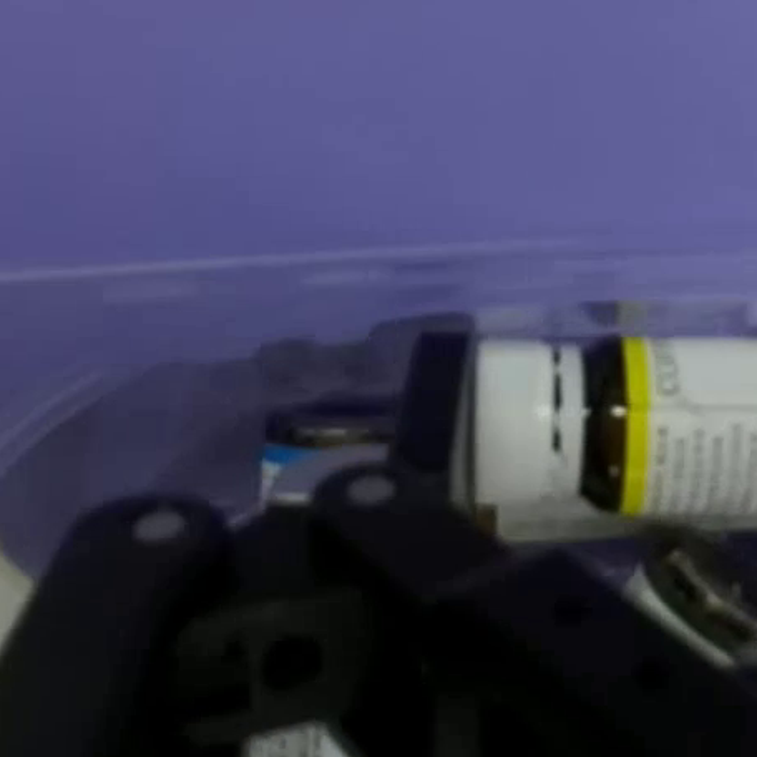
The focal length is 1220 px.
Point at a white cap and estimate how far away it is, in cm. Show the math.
Position in the image: (528, 371)
Opposite edges: (529, 341), (529, 502)
Apparent size = 502 - 341 = 161 px
Real size ≈ 2.1 cm
Depth = focal length * real size / apparent size = 1220 * 2.1 / 161 = 15.9 cm
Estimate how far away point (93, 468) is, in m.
0.20
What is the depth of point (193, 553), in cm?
10.6
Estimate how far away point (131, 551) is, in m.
0.10
